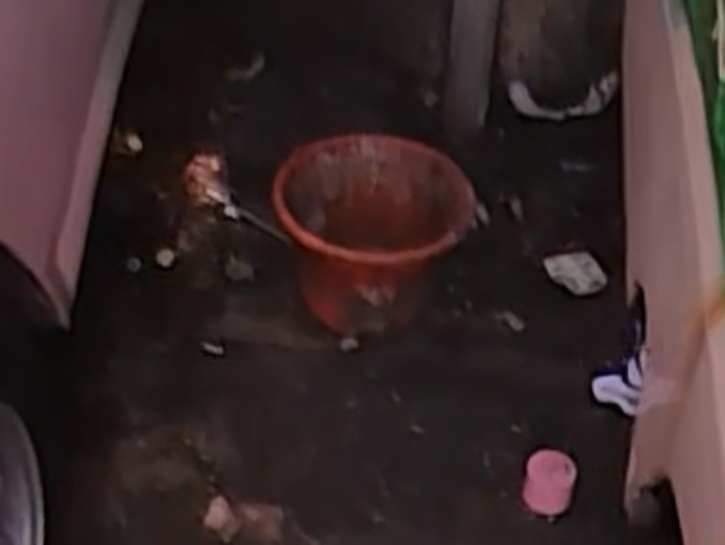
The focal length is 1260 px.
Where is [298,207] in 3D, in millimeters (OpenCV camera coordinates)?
(-84, -86, 1665)

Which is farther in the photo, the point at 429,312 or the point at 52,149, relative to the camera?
the point at 429,312

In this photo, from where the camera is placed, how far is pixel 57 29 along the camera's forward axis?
1.317 m

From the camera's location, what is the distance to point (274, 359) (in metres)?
1.677

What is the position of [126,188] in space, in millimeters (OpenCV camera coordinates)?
(-340, -121, 1813)

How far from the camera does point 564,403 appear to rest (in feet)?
5.348

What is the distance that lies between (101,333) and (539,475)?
62.6 centimetres

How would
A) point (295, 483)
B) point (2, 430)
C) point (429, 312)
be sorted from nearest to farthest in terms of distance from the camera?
point (2, 430) → point (295, 483) → point (429, 312)

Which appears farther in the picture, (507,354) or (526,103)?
(526,103)

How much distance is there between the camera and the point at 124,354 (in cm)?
171.1

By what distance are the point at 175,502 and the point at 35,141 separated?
0.494 meters

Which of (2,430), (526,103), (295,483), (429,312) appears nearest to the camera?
(2,430)

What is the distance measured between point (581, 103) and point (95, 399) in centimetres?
83.4

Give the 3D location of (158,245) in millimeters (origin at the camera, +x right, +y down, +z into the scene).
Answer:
(-288, -38, 1781)

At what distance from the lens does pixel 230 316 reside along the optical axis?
5.689 feet

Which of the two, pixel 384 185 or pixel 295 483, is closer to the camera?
pixel 295 483

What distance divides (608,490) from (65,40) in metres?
0.794

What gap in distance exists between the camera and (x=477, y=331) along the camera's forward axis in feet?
5.655

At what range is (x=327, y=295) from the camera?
1.660 metres

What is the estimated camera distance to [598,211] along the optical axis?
1.754 m

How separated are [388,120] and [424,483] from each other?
64.7 cm

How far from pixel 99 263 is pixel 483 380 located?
0.550 metres

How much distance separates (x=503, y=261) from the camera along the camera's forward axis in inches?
72.67
